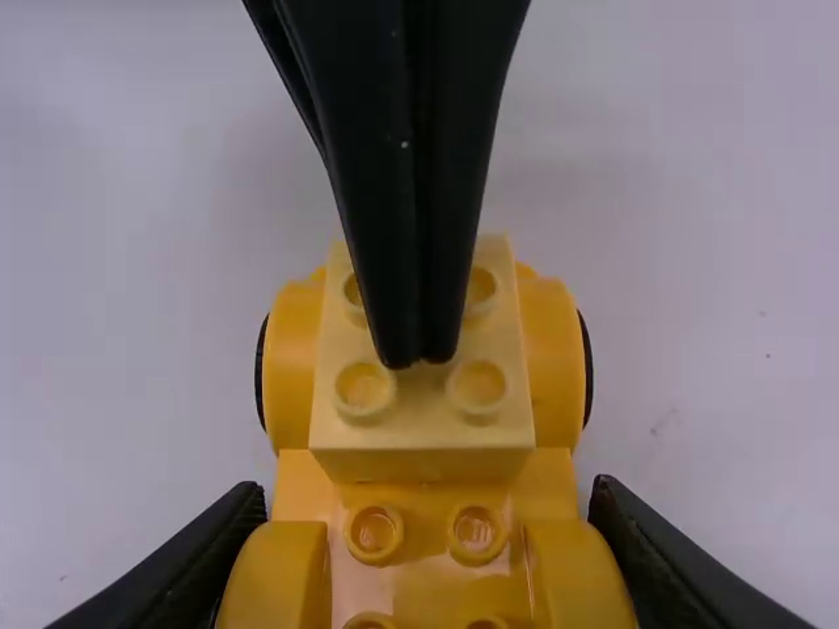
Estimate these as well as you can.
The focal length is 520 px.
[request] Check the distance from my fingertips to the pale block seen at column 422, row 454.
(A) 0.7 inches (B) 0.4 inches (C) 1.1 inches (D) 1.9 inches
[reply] C
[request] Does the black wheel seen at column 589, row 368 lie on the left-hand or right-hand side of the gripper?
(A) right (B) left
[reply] A
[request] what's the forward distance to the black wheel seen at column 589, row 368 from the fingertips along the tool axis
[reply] 0.4 inches
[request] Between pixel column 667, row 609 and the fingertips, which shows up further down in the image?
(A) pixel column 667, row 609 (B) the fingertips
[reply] A
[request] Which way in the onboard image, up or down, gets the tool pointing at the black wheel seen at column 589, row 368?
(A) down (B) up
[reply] B
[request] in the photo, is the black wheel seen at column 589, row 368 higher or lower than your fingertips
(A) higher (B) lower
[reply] A
